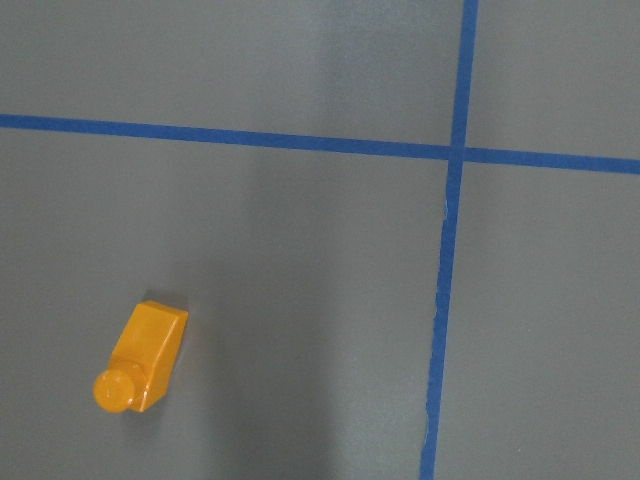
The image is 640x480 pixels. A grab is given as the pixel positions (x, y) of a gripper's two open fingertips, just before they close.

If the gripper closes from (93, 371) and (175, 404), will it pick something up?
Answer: Yes

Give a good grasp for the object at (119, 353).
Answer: [[105, 341], [178, 366]]

